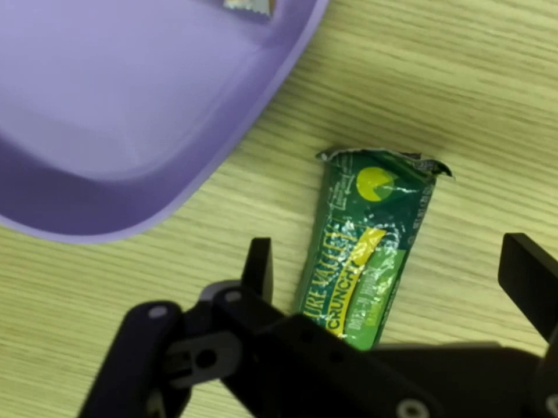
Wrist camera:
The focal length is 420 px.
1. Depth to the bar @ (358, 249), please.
167 millimetres
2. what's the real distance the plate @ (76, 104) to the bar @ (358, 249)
130 millimetres
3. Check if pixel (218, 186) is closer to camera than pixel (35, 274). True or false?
true
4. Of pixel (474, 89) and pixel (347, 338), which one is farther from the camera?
pixel (347, 338)
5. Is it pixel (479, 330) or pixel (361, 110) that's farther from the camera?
pixel (479, 330)
